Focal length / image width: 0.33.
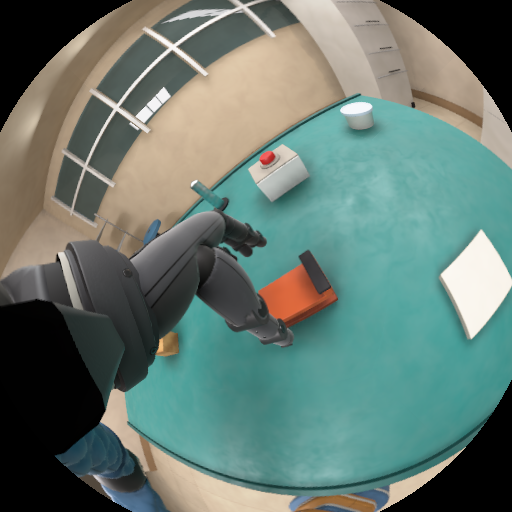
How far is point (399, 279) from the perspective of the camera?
16.9 centimetres

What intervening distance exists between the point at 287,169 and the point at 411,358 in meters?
0.387

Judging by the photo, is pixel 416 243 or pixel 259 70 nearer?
pixel 416 243

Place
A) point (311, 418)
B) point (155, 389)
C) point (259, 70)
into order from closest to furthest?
point (311, 418) → point (155, 389) → point (259, 70)

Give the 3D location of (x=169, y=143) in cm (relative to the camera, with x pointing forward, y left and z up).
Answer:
(178.8, 118.9, 154.6)

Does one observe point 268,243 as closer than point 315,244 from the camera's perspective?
No

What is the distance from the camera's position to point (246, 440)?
171 millimetres

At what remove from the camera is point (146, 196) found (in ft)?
7.465

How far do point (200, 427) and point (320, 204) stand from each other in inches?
21.08

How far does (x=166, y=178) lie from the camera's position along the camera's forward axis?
7.130ft

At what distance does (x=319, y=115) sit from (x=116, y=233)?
143.79 inches

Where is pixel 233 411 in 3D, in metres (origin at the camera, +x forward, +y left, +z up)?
(0.214, 0.040, -0.277)

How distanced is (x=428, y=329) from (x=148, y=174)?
294.9cm

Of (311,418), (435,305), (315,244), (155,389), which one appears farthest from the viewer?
(155,389)

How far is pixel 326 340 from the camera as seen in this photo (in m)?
0.198

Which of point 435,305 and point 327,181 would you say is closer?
point 435,305

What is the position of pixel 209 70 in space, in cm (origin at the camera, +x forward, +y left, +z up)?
(113.9, 56.8, 226.5)

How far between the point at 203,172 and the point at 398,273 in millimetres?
2657

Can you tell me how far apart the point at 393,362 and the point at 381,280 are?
11.1 cm

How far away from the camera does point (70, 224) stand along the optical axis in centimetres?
195.2

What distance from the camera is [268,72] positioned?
1.284 metres

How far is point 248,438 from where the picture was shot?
0.563ft

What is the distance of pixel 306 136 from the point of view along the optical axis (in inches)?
16.90
